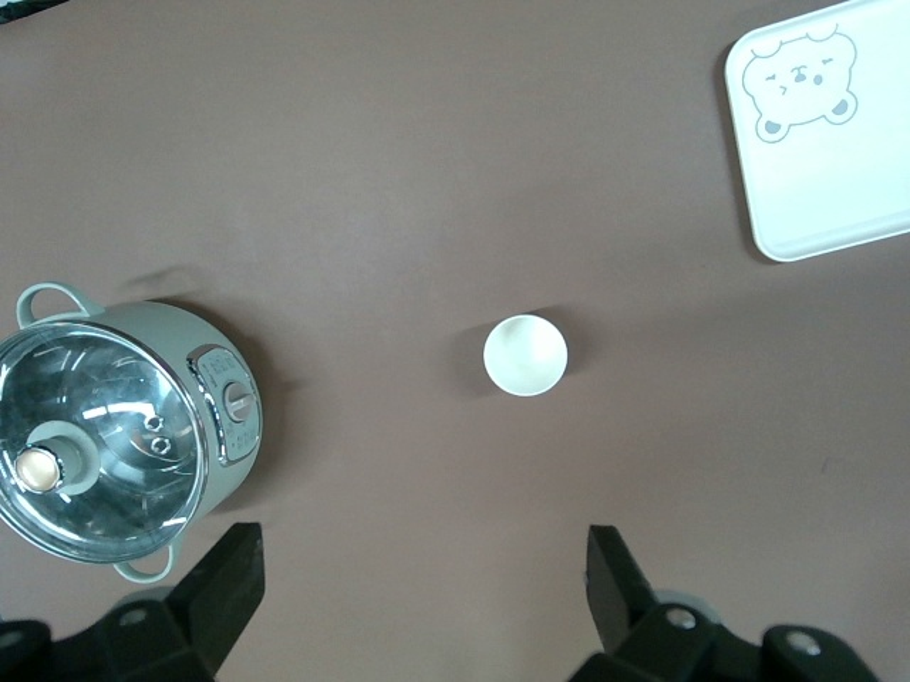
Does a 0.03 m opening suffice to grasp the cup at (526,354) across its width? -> no
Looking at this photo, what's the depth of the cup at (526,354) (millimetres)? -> 543 mm.
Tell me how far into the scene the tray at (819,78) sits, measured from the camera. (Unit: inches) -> It's roughly 20.5 in from the lens.
